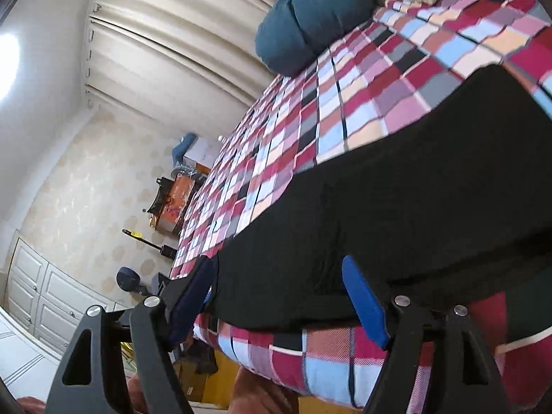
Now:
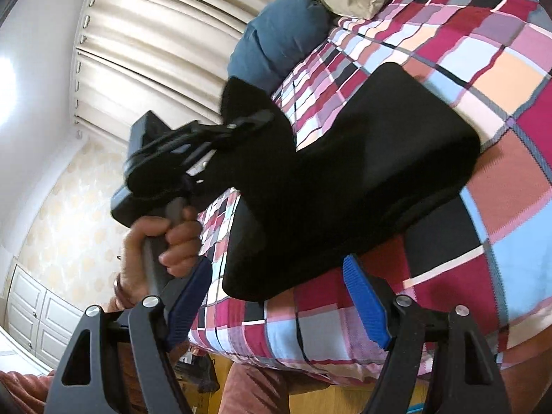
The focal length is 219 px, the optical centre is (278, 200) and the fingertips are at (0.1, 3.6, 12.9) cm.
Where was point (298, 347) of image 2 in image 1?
[347, 395]
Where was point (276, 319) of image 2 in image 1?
[317, 356]
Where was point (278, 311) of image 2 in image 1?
[322, 349]
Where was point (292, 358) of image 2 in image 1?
[332, 398]
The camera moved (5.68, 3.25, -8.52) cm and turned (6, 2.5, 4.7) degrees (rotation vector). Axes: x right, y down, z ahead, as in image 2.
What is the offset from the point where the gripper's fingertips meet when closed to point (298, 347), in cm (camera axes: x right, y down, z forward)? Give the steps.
Same point in image 1: (347, 395)
Lens distortion: too large to triangulate
Estimated depth ~ 21.1 cm
Right of the camera ~ 2.4 cm
Down from the camera ~ 17.0 cm
From the fingertips = (right, down, depth) - fingertips = (2.4, 17.0, 21.1) - (0.1, 3.6, 12.9) = (2.3, 13.4, 8.2) cm
Between the fingers? no
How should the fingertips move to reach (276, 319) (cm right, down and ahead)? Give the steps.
Same point in image 1: (317, 356)
Lens distortion: too large to triangulate
Estimated depth ~ 26.4 cm
Right of the camera ~ -0.3 cm
Down from the camera ~ 15.9 cm
From the fingertips = (right, down, depth) - fingertips = (-0.3, 15.9, 26.4) - (0.1, 3.6, 12.9) = (-0.4, 12.3, 13.5) cm
Between the fingers? no
